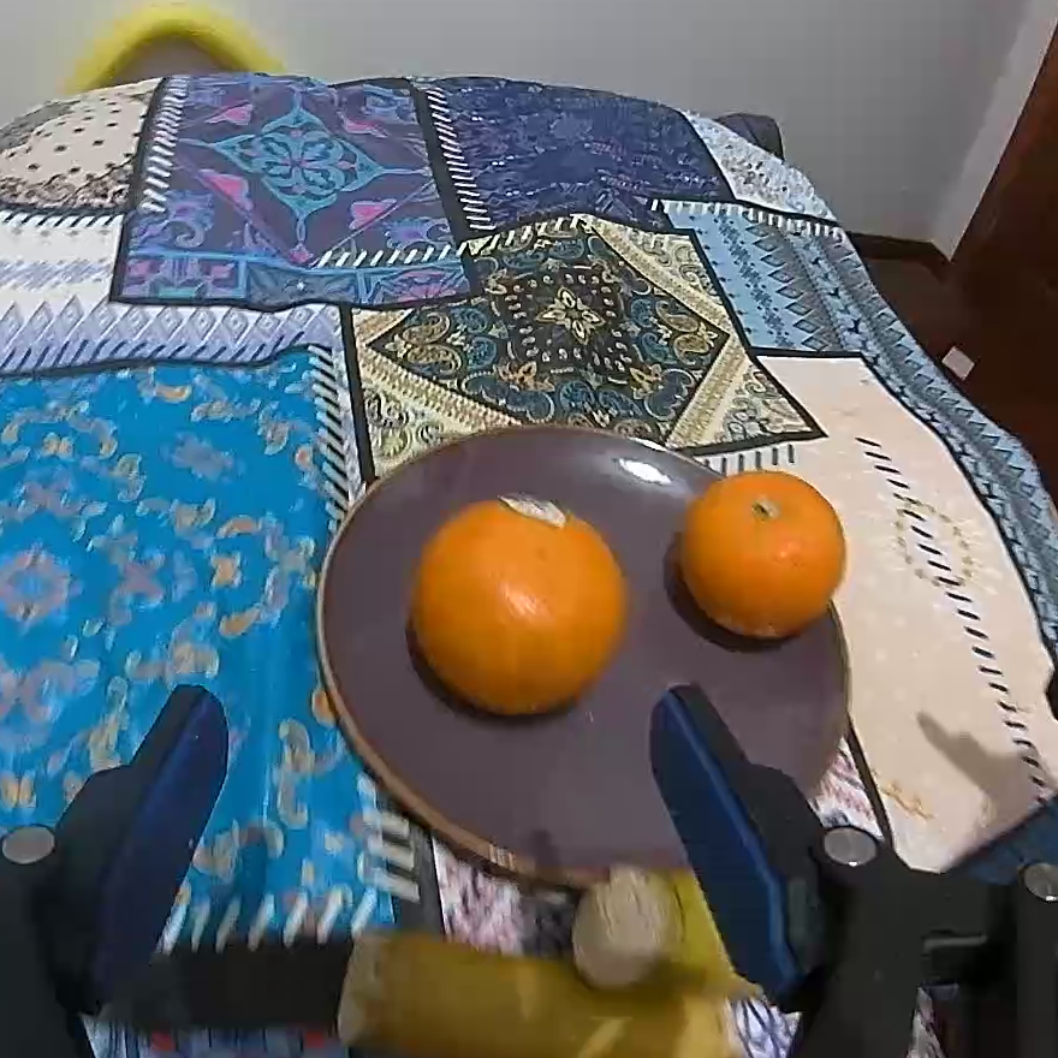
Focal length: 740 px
On which side should I place a label so it sits over the smaller orange at (762, 552), right or left? -> right
If you average the pixel positions of the smaller orange at (762, 552) and the bigger orange at (517, 605), is the result to the left or right of the smaller orange at (762, 552)? -> left
